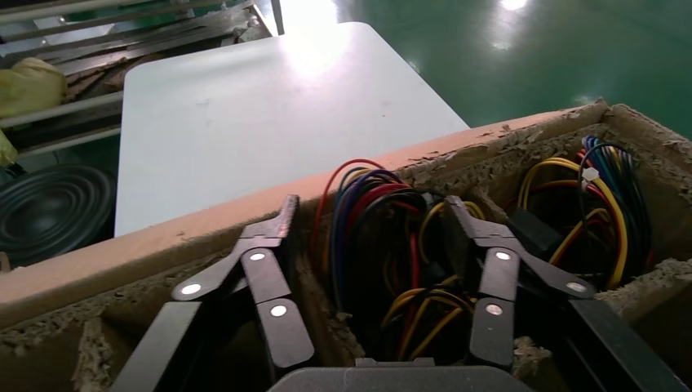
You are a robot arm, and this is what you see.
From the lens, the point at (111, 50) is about 1.506 m away.
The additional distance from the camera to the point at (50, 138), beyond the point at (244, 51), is 0.310 m.
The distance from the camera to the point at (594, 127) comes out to 0.217 m.
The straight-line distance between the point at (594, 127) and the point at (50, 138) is 1.495 m.
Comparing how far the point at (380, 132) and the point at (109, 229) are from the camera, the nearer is the point at (380, 132).
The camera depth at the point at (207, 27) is 1.614 m.
